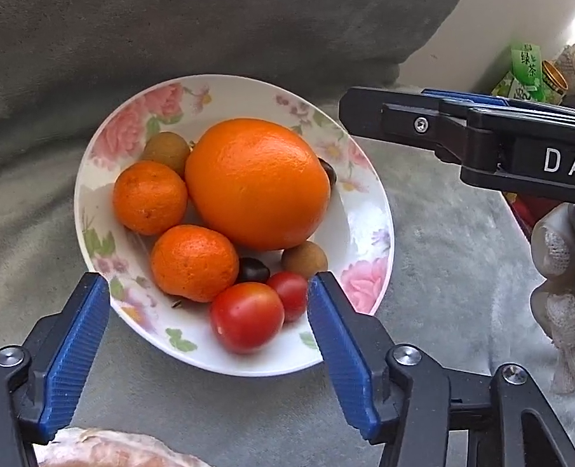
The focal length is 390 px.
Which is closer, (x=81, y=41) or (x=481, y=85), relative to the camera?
(x=81, y=41)

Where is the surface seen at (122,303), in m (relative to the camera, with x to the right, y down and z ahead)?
(-0.070, 0.032, 0.157)

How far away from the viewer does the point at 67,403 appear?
2.96 inches

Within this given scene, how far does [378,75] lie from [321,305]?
0.306 meters

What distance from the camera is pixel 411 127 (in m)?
0.127

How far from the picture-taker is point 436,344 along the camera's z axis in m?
0.248

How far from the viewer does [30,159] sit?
7.76 inches

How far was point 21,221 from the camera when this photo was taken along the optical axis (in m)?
0.172

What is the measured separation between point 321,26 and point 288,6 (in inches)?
1.56

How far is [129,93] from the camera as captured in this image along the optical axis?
21.1cm

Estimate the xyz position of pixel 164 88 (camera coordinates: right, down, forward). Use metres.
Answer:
(-0.071, -0.085, 0.211)

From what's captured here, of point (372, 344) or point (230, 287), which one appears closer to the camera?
point (372, 344)

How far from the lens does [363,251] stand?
0.227 m

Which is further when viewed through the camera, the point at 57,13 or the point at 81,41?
the point at 81,41

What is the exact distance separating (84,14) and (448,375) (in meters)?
0.203

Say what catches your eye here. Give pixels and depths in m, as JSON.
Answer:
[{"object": "floral white bowl", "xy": [369, 239], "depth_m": 0.231}]

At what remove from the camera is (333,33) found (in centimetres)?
26.1

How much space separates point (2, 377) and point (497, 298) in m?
0.326
